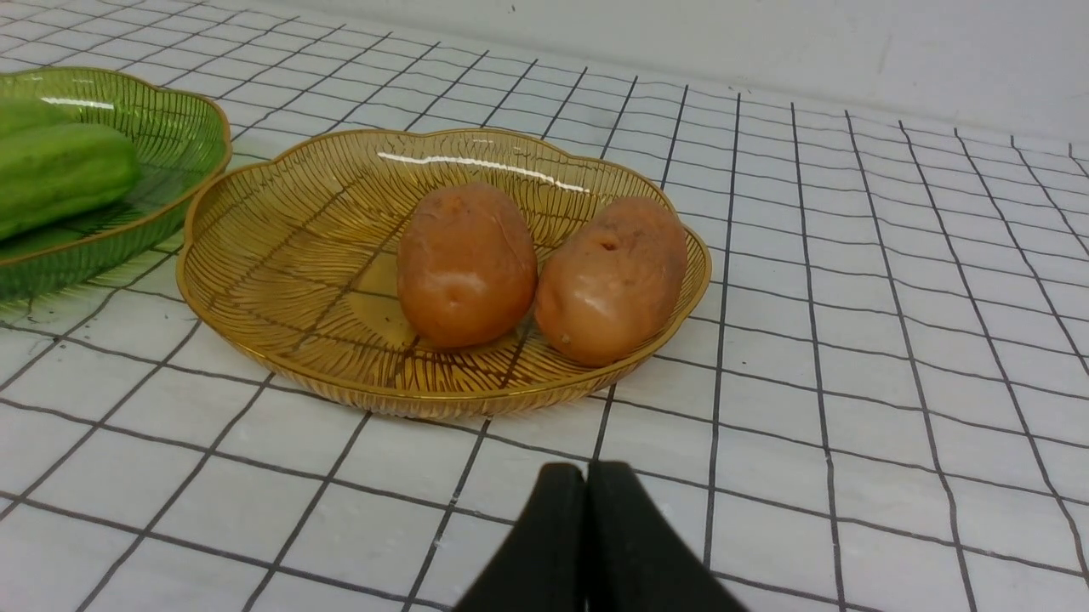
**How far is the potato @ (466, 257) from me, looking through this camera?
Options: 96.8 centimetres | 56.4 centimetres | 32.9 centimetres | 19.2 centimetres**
32.9 centimetres

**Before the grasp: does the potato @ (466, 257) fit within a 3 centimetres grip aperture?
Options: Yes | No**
No

